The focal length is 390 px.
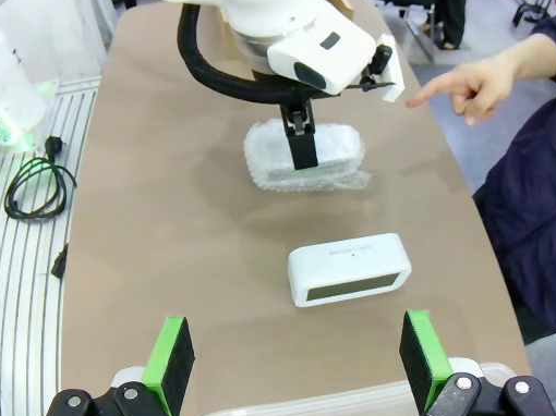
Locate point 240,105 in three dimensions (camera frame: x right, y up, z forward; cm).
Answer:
(-6.3, 17.2, 64.8)

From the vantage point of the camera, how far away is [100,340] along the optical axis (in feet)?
1.438

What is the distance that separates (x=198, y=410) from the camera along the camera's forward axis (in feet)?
1.316

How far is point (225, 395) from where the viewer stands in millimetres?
411

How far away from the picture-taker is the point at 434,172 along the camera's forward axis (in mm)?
584

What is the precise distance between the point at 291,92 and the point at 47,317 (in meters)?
0.542

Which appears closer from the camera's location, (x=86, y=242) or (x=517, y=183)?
(x=86, y=242)

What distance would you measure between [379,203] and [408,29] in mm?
2249

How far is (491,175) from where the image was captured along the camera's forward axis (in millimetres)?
671

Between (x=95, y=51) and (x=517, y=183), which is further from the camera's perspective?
(x=95, y=51)

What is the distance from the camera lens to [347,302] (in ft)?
1.558

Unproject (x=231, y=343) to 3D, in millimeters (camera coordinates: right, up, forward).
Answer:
(-55, -158, 444)

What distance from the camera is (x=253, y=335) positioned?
45.0 cm

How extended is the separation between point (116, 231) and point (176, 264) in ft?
0.339

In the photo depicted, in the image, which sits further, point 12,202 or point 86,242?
point 12,202

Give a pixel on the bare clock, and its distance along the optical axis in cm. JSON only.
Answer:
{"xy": [350, 270], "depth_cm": 41.9}

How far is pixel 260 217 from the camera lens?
53.5 cm

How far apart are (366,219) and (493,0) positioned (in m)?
3.370
